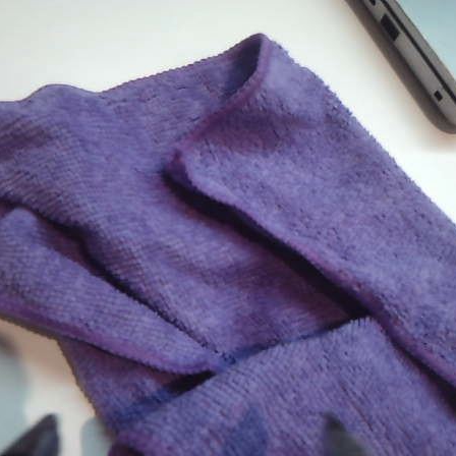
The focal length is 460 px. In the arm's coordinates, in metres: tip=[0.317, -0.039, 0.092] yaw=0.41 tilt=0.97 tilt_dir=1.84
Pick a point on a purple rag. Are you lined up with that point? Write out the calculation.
Purple rag: at (236, 286)
Going straight down, the gripper lands at: (176, 436)
Offset right in the picture: about 0.021 m
Offset up in the picture: about 0.053 m
Picture right, in the arm's axes = (cos(yaw), sin(yaw)) = (cos(0.41), sin(0.41)) = (0.917, 0.399)
Picture up, in the arm's axes = (-sin(yaw), cos(yaw)) = (-0.399, 0.917)
Move = offset right * picture right + offset up * picture up = 0.021 * (0.917, 0.399) + 0.053 * (-0.399, 0.917) = (-0.002, 0.057) m
Goal = tip + move = (0.317, -0.039) + (-0.002, 0.057) = (0.315, 0.018) m
Distance to move = sqrt((-0.002)^2 + 0.057^2) = 0.057 m
Lined up (within 0.02 m)? 0.057 >= 0.02, so no
